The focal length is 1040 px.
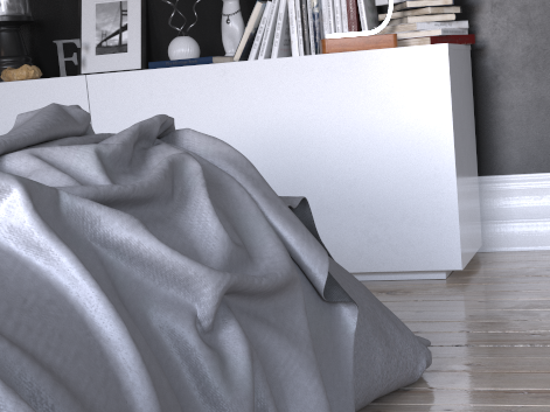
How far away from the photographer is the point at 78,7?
488cm

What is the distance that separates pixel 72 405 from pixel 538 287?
8.36 feet

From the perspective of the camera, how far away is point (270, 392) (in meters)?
1.86

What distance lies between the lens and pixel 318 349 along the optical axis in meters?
2.18

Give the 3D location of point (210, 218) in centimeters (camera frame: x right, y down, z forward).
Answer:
(-12, 2, 200)

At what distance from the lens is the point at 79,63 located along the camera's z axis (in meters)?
4.85

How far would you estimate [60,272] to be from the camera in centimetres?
157

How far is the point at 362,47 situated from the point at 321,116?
11.8 inches

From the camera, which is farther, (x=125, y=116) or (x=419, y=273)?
(x=125, y=116)

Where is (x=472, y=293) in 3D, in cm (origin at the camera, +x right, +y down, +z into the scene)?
(70, 31, 362)

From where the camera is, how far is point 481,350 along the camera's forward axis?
2.88 metres

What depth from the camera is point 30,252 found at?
1580 millimetres

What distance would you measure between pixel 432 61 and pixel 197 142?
162 centimetres

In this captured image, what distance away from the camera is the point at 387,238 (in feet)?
12.8

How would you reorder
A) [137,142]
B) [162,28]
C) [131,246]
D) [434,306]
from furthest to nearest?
[162,28] > [434,306] > [137,142] > [131,246]

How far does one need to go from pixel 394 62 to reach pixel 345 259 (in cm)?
77

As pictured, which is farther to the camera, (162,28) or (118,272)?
(162,28)

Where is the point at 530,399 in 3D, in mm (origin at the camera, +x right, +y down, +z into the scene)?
(605, 459, 2412)

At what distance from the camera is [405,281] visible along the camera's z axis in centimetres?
393

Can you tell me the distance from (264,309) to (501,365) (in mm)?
964

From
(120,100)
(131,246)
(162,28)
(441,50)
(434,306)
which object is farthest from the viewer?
(162,28)

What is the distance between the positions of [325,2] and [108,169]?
233 centimetres

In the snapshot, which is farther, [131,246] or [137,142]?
[137,142]
